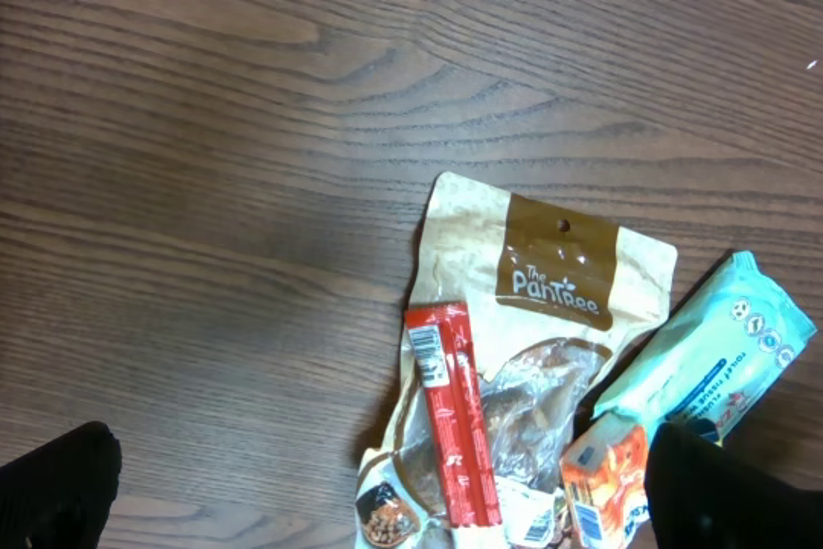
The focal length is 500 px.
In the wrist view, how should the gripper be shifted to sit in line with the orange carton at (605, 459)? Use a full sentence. In the wrist camera view, aligning the jaws with the orange carton at (605, 459) takes a move of 126 millimeters to the right and 135 millimeters down.
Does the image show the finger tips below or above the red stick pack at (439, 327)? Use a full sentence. The finger tips appear below the red stick pack at (439, 327) in the image.
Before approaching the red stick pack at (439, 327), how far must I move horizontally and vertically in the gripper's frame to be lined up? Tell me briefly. Go 34 millimeters to the right and 66 millimeters down.
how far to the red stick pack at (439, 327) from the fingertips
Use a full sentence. Right now, the red stick pack at (439, 327) is 168 millimeters from the gripper tips.
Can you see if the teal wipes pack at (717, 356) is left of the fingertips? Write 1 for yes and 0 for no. 0
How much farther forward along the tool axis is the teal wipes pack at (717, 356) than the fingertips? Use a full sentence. Only counting the approach direction, the teal wipes pack at (717, 356) is forward of the fingertip plane by 171 millimeters.
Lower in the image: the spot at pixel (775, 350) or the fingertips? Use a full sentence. In the image, the fingertips appear lower than the spot at pixel (775, 350).
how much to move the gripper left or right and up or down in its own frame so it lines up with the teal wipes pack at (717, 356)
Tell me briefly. Go 203 millimeters to the right and 99 millimeters down.
